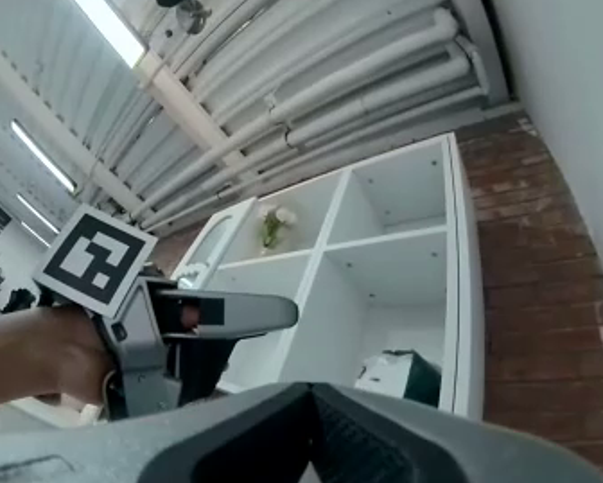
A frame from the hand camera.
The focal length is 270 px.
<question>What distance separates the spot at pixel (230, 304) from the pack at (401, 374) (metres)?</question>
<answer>It's about 0.230 m.</answer>
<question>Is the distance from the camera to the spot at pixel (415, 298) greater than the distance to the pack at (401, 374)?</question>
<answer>yep</answer>
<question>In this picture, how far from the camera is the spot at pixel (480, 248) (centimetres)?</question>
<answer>About 69.2 cm from the camera.</answer>
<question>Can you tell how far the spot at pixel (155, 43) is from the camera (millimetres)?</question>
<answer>The spot at pixel (155, 43) sits about 1640 mm away.</answer>
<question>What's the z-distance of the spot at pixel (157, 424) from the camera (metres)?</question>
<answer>Close to 0.066 m.</answer>
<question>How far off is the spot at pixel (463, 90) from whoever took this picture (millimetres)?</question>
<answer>It's roughly 998 mm from the lens.</answer>
